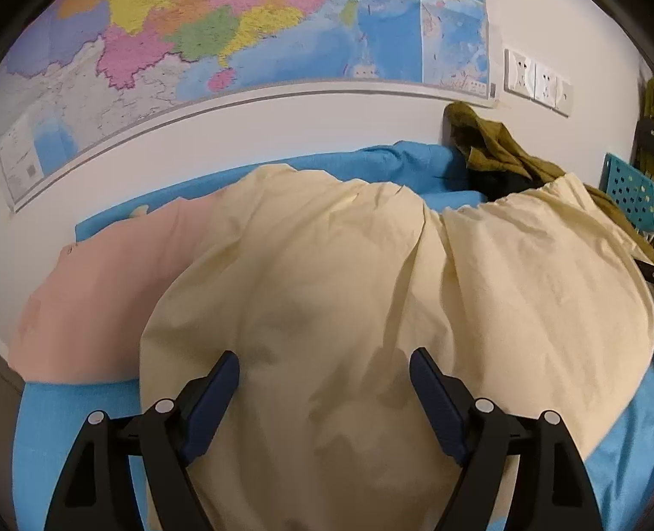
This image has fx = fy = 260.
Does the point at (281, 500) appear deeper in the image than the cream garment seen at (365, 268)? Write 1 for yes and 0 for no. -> 0
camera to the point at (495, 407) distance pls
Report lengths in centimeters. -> 6.5 cm.
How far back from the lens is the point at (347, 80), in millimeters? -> 291 mm.
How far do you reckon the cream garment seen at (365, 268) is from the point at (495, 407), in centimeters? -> 9.5 cm.
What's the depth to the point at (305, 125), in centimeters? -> 32.2 cm.
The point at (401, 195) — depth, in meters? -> 0.192 m.
